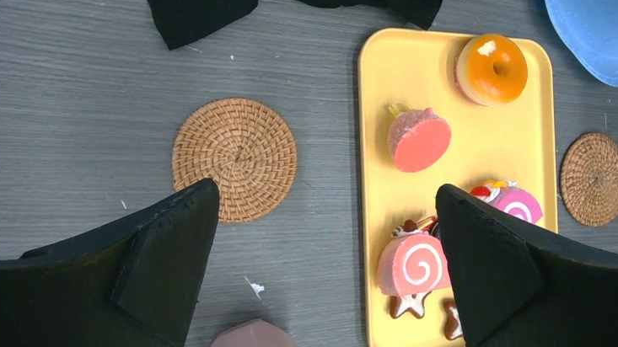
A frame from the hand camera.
Is the gripper's right side, from the camera's view, the side facing the orange donut?
Yes
From the wrist camera's view, if the gripper slides left, is it moving toward or away from the orange donut?
Away from
